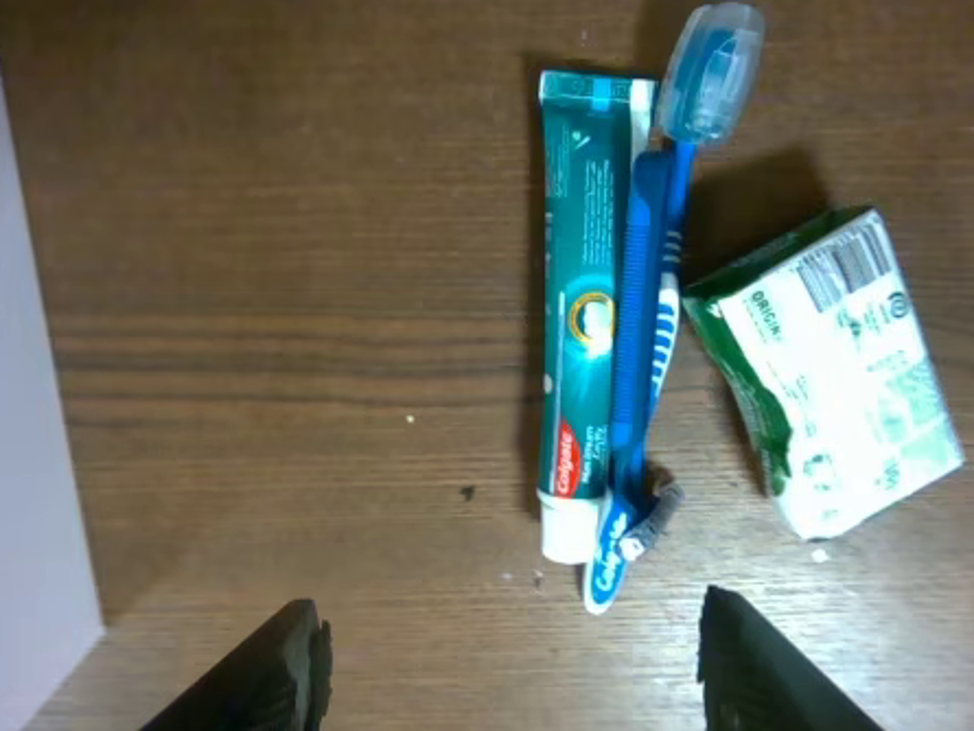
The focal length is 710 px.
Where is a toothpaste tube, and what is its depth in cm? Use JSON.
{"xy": [596, 108], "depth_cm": 20.4}
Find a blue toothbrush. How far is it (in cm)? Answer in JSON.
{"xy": [703, 93], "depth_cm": 19.1}
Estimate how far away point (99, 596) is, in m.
0.24
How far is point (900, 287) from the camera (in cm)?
19.7
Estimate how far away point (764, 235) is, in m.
0.22
